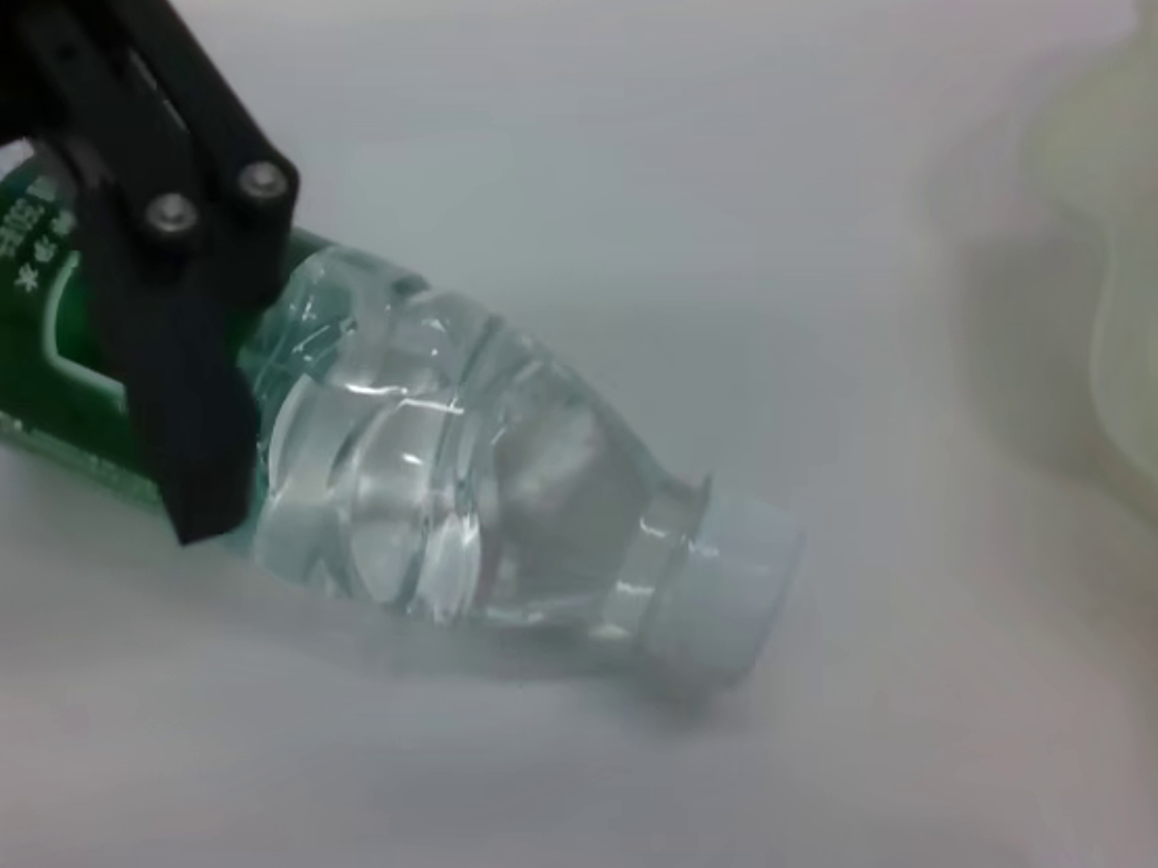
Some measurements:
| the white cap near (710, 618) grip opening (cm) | 2 |
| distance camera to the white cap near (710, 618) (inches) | 8 |
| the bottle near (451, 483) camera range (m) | 0.21 |
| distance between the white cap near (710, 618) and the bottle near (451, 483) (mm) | 48 |
